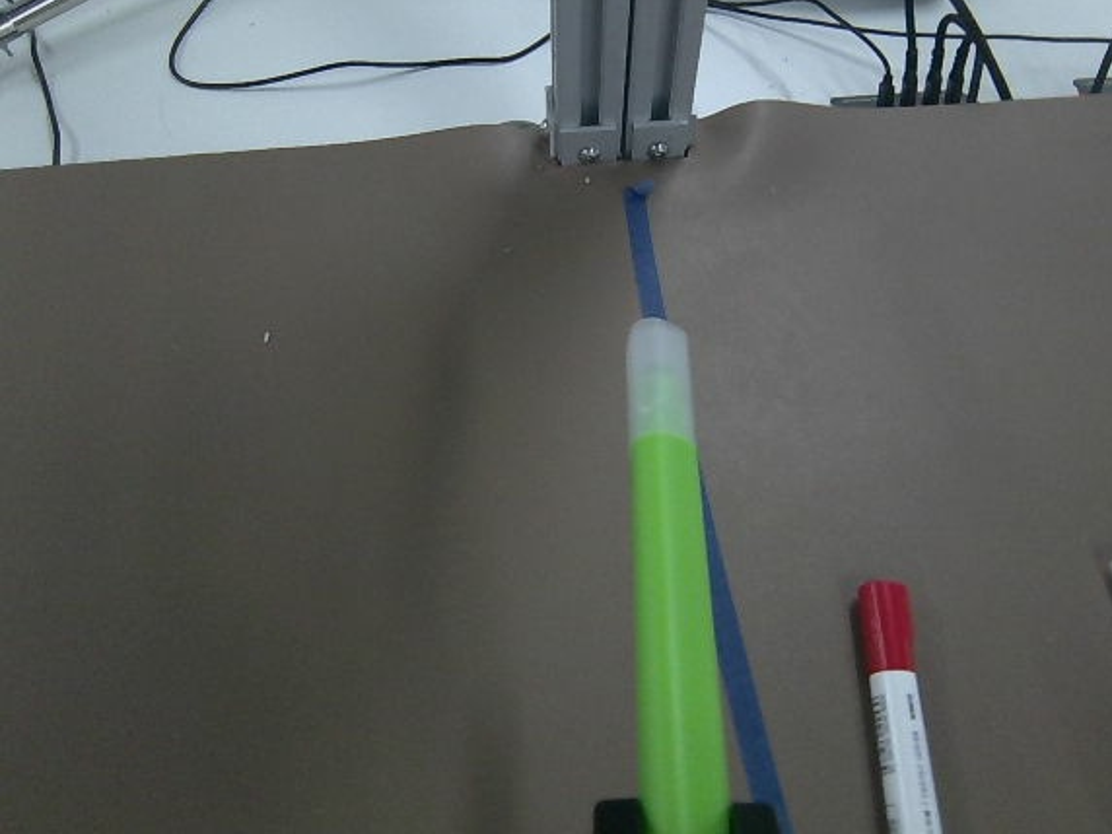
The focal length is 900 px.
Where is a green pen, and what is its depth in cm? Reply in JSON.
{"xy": [685, 780], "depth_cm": 15.3}
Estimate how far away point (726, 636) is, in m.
0.31
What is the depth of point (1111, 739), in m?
0.30
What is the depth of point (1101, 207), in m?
0.43
